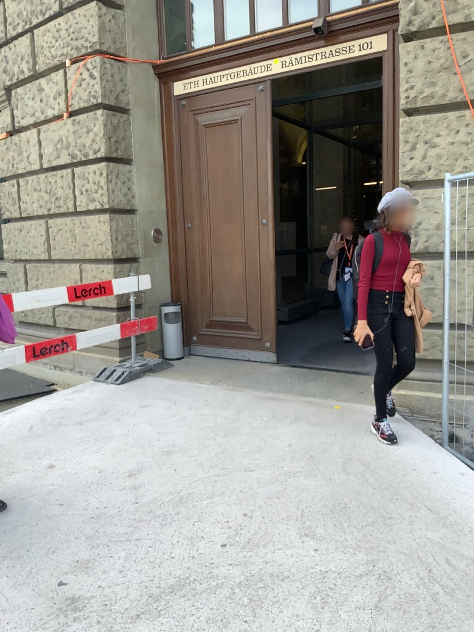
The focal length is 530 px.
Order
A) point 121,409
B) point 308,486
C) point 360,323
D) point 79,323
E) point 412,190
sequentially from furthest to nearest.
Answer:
point 79,323
point 121,409
point 412,190
point 360,323
point 308,486

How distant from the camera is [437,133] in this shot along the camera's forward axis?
370cm

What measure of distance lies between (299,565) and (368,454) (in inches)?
46.4

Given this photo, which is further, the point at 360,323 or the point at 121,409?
the point at 121,409

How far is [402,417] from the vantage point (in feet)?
12.6

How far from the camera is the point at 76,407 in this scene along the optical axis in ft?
14.2

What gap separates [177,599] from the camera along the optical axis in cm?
212

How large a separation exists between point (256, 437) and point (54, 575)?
5.48 ft

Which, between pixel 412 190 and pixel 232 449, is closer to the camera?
pixel 232 449

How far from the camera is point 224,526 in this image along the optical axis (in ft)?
8.61

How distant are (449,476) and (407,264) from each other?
1337 mm

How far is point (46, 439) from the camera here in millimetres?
3754

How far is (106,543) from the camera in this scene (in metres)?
2.52

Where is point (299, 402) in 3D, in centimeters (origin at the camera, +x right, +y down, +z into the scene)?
(49, 71, 428)

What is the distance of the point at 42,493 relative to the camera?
9.90 ft

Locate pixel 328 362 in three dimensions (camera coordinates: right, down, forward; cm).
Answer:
(85, 46, 498)

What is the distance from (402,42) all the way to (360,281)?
1.74m

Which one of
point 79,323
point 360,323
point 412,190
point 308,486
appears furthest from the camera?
point 79,323

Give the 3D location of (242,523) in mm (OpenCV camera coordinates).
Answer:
(20, 1042, 2637)

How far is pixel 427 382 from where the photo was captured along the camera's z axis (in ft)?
13.1

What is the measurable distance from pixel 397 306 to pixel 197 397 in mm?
1889

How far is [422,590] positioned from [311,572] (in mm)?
447
